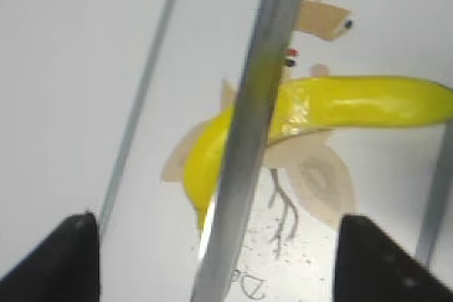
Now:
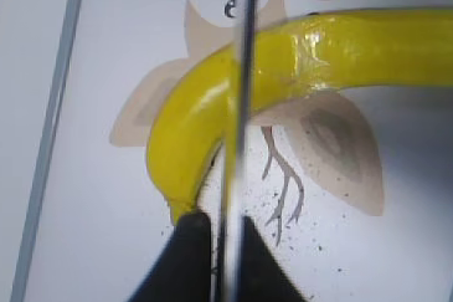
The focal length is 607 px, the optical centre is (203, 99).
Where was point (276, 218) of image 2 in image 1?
[276, 237]
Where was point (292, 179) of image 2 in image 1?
[290, 208]
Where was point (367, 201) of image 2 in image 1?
hidden
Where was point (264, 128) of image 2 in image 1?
[272, 170]
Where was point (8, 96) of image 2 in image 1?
[91, 141]
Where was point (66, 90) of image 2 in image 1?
[133, 137]
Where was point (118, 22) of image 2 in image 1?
[174, 90]
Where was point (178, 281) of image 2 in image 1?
on the gripper
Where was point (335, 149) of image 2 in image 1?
[322, 186]
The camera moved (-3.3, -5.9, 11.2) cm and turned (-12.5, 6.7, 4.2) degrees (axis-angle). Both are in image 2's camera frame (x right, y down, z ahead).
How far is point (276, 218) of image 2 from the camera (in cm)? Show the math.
In image 1: (276, 237)
Lens distortion: small
Corrected for the turn = (276, 237) rotated by (12.5, -6.7, -4.2) degrees = (208, 99)
Disparity in y = 99 − 218 = -119 px
Pixels from centre = 99 − 99 = 0 px
Depth = (focal length × move down − pixels from centre × move ahead) / disparity = (607 × (-5.9) − 0 × 11.2) / (-119) = (-3581.3 − 0) / (-119) = -3581.3 / (-119) = 30.1 cm
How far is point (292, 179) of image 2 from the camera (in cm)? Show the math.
In image 1: (290, 208)
Lens distortion: small
Corrected for the turn = (290, 208) rotated by (12.5, -6.7, -4.2) degrees = (220, 70)
Disparity in y = 70 − 179 = -109 px
Pixels from centre = 70 − 99 = -29 px
Depth = (focal length × move down − pixels from centre × move ahead) / disparity = (607 × (-5.9) − (-29) × 11.2) / (-109) = (-3581.3 − (-324.8)) / (-109) = -3256.5 / (-109) = 29.9 cm
